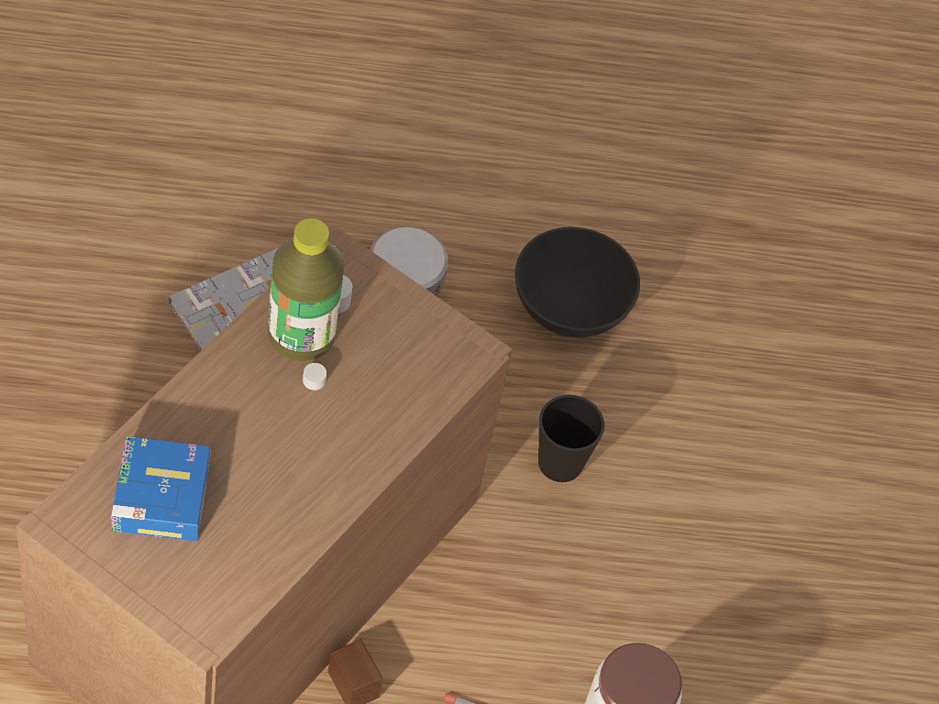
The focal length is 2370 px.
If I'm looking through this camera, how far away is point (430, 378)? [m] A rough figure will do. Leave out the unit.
2.2
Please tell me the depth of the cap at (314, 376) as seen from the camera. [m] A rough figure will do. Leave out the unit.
2.1
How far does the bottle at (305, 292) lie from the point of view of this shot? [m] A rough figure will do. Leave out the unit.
2.1
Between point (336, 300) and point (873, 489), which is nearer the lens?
point (336, 300)
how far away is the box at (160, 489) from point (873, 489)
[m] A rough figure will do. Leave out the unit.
0.8
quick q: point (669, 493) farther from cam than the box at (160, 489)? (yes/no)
Yes.
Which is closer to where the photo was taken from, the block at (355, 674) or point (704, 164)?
block at (355, 674)
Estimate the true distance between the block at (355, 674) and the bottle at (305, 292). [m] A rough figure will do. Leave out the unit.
0.4
